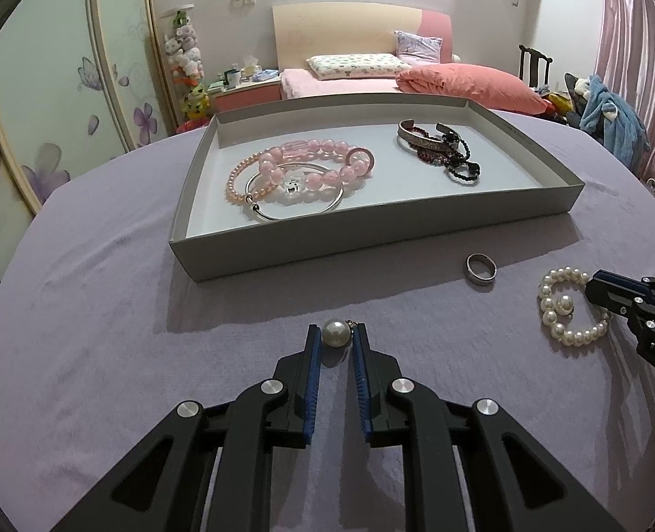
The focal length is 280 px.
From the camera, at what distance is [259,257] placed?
0.145 m

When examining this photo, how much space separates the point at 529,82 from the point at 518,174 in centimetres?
259.8

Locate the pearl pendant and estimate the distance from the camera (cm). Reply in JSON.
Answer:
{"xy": [335, 332], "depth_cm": 12.0}

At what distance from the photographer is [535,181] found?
21.2 centimetres

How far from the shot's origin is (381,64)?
139.6 centimetres

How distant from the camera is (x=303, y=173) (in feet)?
0.699

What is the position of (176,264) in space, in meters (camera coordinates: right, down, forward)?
(-0.098, -0.001, 0.160)

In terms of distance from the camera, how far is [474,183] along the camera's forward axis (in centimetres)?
20.5

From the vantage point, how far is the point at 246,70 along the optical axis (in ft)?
4.954

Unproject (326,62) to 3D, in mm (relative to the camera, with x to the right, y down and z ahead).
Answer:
(-18, -1298, 1416)

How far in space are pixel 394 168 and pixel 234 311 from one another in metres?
0.168

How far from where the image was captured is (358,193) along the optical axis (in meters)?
0.195

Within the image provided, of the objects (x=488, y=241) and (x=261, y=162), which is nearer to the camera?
(x=488, y=241)

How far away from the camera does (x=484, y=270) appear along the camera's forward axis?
0.487 feet

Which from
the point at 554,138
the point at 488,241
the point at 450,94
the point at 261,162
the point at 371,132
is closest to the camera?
the point at 488,241

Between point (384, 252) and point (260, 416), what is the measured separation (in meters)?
0.117

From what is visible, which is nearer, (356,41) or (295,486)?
(295,486)

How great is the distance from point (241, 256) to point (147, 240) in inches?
3.89
